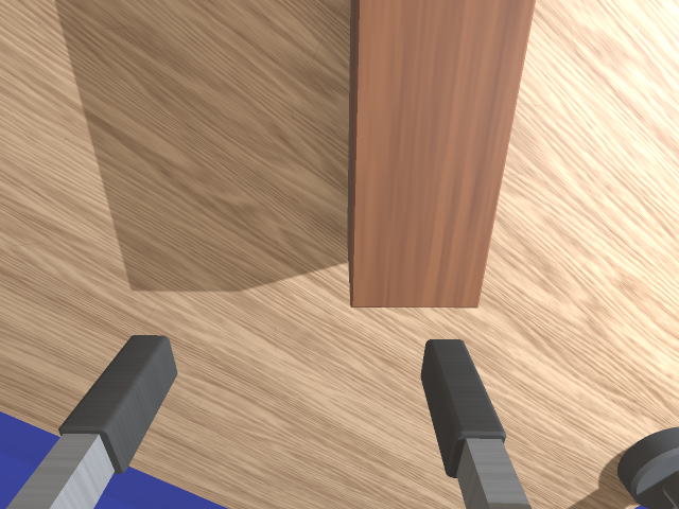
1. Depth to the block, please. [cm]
13.7 centimeters
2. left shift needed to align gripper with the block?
No
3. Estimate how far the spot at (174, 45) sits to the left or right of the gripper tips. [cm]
Left by 8.0 centimeters
